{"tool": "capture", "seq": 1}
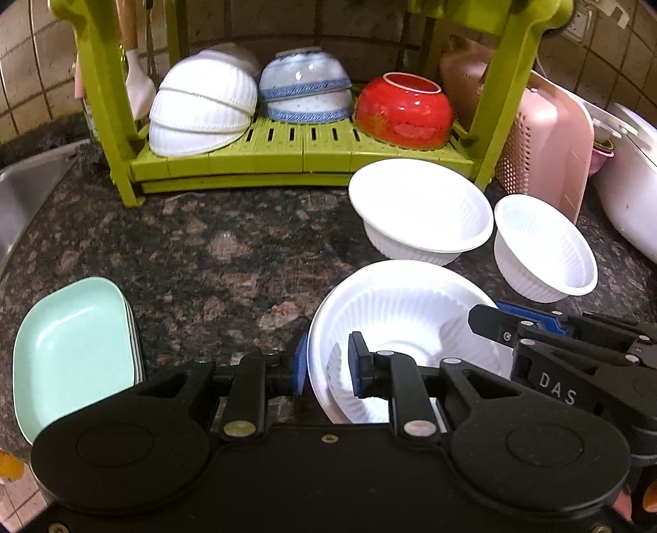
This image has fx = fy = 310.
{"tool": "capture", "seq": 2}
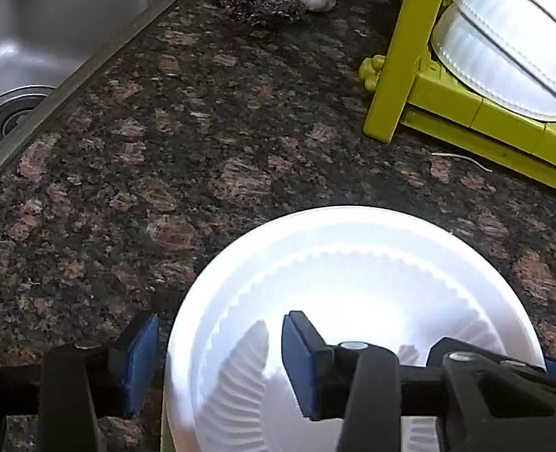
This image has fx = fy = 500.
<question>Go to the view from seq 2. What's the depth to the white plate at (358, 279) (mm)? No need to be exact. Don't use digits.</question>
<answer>one hundred ninety-two millimetres</answer>
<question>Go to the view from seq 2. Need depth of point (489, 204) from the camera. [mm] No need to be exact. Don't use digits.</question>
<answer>three hundred thirty-three millimetres</answer>
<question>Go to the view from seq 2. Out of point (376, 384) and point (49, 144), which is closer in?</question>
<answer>point (376, 384)</answer>
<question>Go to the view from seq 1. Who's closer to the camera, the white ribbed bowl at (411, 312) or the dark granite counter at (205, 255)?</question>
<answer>the white ribbed bowl</answer>
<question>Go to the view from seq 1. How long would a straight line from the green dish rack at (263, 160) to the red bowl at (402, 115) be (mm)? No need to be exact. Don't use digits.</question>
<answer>one hundred fifty-nine millimetres</answer>
